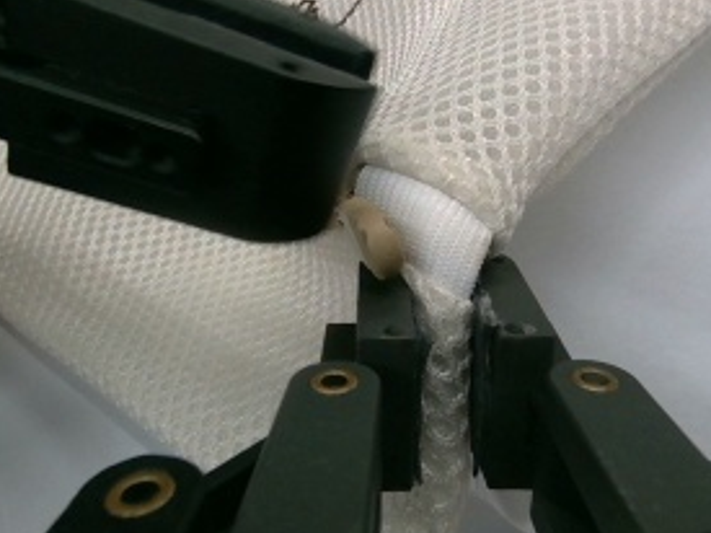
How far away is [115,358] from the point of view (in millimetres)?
130

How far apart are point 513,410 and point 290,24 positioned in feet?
0.20

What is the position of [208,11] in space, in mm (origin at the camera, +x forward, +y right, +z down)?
(74, -19, -33)

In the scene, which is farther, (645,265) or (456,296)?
(645,265)

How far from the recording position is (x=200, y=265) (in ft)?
0.46

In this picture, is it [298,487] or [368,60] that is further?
[368,60]

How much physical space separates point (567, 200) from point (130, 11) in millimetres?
119

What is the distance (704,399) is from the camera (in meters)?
0.11

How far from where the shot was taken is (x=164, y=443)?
116mm

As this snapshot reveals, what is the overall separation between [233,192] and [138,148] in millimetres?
12

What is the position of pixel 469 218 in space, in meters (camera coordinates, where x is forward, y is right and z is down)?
(0.088, 0.018, -0.008)

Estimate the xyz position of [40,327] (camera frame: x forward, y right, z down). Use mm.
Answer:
(143, -76, 15)

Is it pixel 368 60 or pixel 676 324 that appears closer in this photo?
pixel 368 60

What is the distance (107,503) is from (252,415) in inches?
2.23

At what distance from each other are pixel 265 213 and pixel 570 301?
0.284ft

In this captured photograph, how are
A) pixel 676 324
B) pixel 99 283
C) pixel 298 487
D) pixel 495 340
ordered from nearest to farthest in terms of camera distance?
pixel 298 487 → pixel 495 340 → pixel 676 324 → pixel 99 283

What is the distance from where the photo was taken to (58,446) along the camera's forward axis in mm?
142

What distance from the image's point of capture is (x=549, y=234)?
0.14 metres

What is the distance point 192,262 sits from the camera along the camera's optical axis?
0.462 ft

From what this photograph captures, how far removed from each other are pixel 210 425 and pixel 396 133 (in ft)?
0.21

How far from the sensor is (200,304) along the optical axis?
133 mm

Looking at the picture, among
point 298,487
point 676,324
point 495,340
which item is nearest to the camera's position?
point 298,487

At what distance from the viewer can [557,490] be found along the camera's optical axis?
2.65 inches
